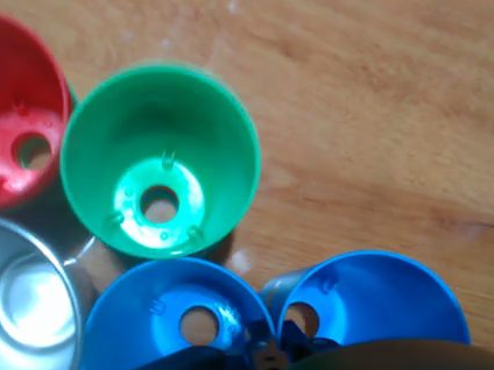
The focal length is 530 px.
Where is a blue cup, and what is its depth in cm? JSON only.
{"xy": [376, 296], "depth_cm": 24.5}
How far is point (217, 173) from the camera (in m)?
0.280
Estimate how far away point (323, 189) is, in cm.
33.3
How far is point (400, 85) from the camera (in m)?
0.337
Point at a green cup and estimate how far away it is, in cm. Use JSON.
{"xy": [161, 141], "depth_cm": 28.4}
